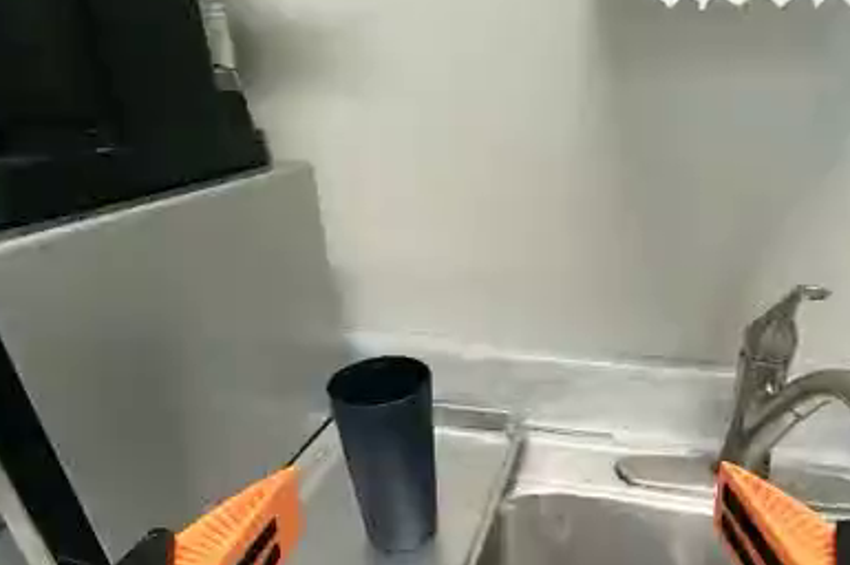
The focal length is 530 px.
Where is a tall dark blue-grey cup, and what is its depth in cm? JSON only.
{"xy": [383, 409], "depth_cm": 41.1}
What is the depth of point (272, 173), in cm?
48.8
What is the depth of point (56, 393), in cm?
30.4
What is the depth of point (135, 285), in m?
0.35
